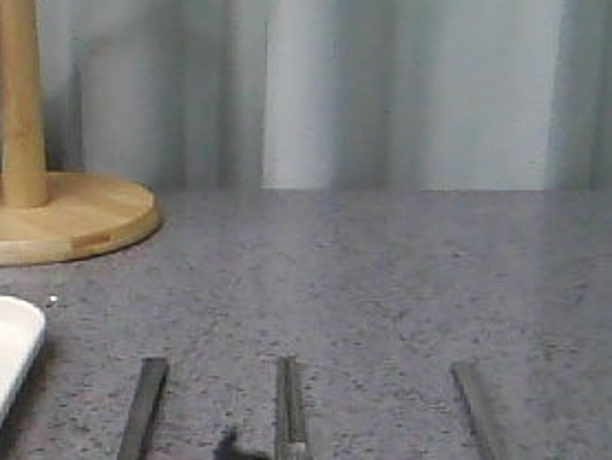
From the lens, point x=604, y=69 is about 68 cm away.
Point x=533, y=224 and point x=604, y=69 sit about 12 cm from each other.
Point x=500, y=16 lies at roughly 66 cm from the camera.
